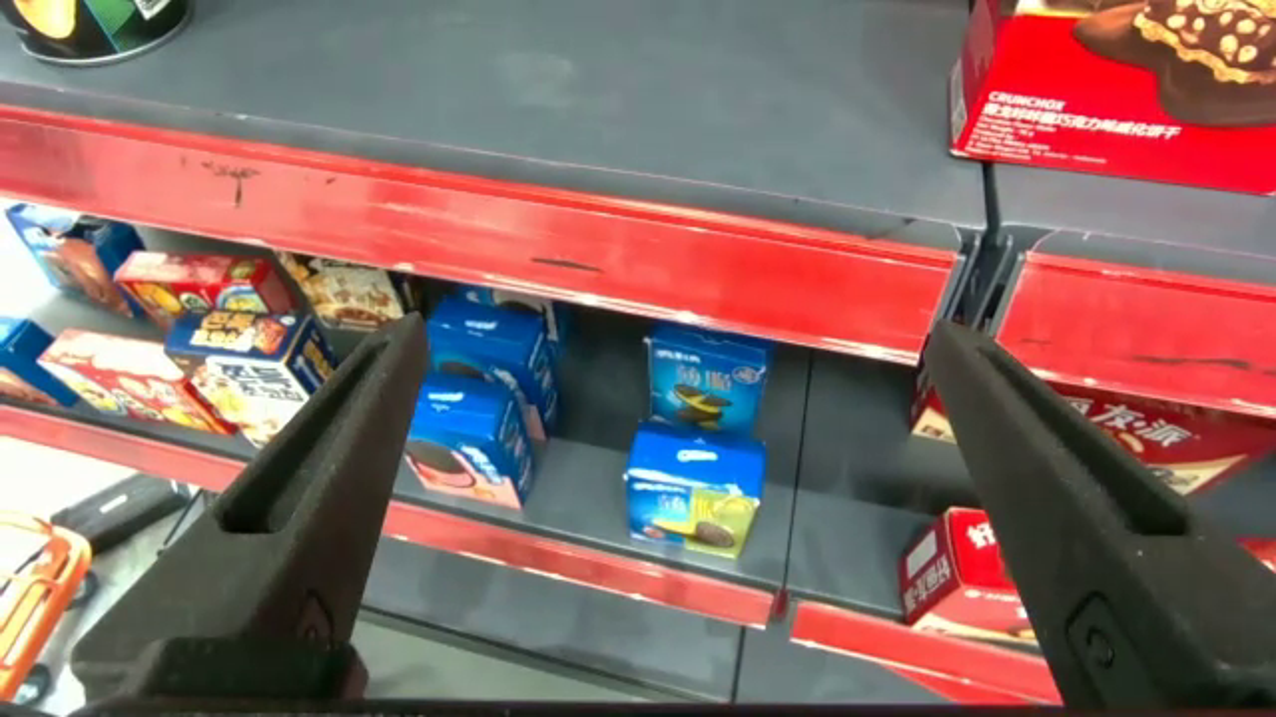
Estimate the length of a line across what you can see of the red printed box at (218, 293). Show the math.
Actual span ≈ 16.4 cm
Opposite edges: (121, 288), (289, 298)
Span in the image = √((289 - 121)² + (298 - 288)²) = 168 px
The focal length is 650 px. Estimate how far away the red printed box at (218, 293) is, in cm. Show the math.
Depth = focal length × actual span / span in the image = 650 × 16.4 / 168 = 63.5 cm
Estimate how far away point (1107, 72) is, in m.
0.188
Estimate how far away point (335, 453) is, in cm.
8.7
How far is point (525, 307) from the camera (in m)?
0.556
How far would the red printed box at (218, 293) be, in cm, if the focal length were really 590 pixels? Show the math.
Depth = focal length × actual span / span in the image = 590 × 16.4 / 168 = 57.6 cm
